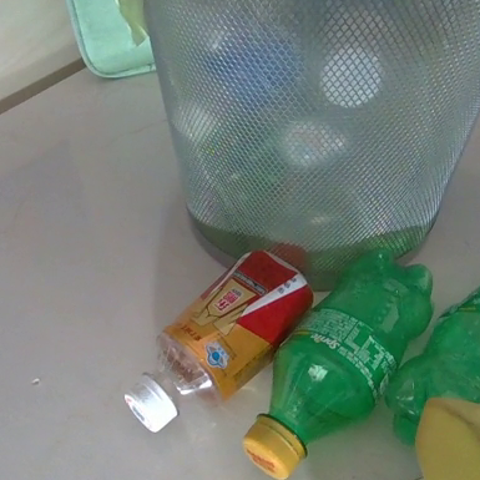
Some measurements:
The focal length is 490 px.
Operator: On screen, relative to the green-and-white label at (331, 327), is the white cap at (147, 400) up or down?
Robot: Down.
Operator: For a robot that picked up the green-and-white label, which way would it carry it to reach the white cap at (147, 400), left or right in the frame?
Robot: Left.
